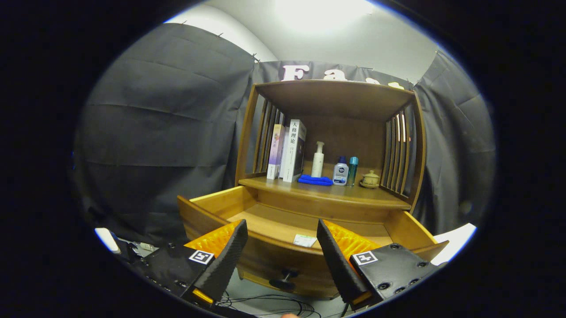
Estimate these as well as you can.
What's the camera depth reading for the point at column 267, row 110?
0.582 meters

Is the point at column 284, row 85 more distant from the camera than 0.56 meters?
nope

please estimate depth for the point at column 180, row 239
0.704 meters

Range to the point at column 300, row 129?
0.567 meters

